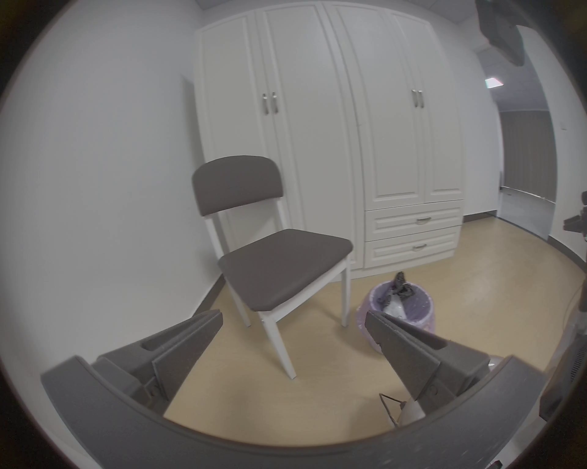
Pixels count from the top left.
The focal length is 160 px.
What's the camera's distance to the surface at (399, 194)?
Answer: 759 mm
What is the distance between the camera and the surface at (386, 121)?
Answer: 623 mm
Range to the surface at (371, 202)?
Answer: 785 mm
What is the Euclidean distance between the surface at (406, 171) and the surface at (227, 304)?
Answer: 1325 mm
